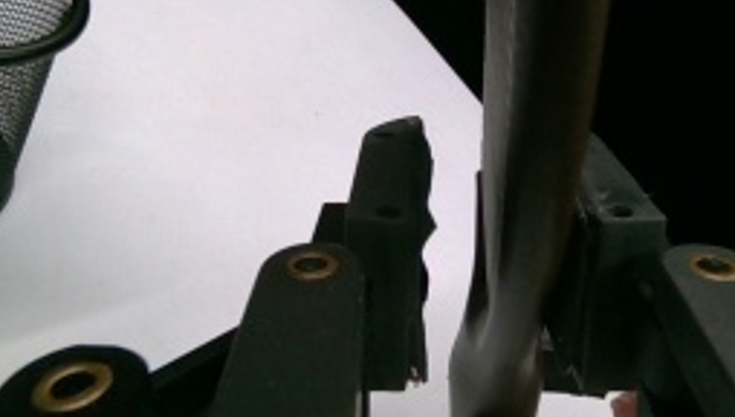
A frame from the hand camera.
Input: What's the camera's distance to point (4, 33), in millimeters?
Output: About 240 mm.
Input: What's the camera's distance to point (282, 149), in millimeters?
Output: About 387 mm.
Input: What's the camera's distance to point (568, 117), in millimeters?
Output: About 61 mm.
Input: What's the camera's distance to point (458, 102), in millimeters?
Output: About 556 mm.
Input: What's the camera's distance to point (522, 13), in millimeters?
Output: About 56 mm.
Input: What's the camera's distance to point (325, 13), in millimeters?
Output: About 523 mm.
